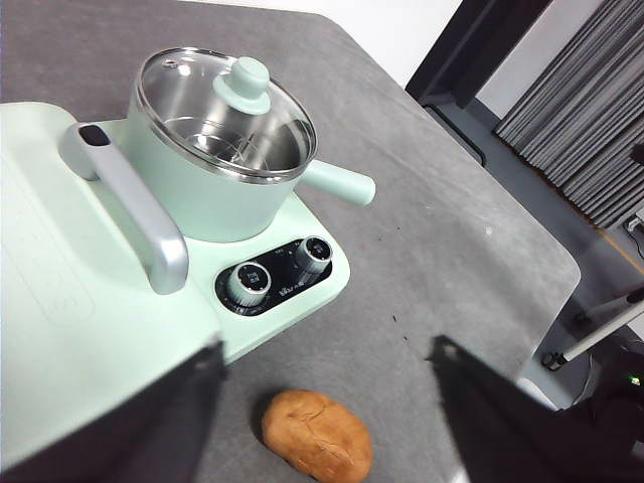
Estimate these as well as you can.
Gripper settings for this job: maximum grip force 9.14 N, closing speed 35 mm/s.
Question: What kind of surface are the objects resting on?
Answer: A grey tabletop

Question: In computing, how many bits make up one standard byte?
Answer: Eight bits

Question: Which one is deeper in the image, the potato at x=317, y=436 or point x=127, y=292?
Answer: The potato at x=317, y=436

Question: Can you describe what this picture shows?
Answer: A pale green electric cooker with a glass-lidded pot and two knobs sits on a grey table, with a rounded brown object lying in front of it.

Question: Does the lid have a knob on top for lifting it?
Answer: Yes, the lid has a knob on top.

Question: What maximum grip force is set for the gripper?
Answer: The maximum grip force is set to 9.14 N.

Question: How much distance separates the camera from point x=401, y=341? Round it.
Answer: 0.52 m

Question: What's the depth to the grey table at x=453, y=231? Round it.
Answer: 0.73 m

